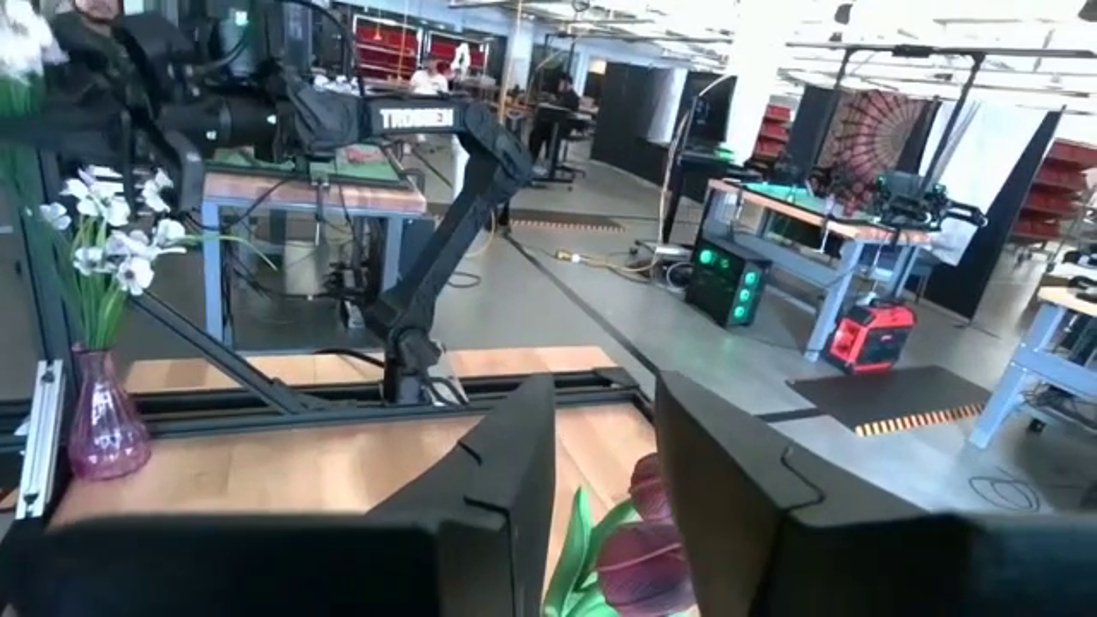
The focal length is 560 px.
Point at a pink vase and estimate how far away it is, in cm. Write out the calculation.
Position in the image: (100, 422)
Edges: (108, 352), (108, 479)
Apparent size = 479 - 352 = 127 px
True size ≈ 13.6 cm
Distance from the camera = focal length · true size / apparent size = 560 · 13.6 / 127 = 60.0 cm
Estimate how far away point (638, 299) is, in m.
3.828
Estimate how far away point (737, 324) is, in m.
3.653
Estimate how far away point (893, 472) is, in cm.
236.0
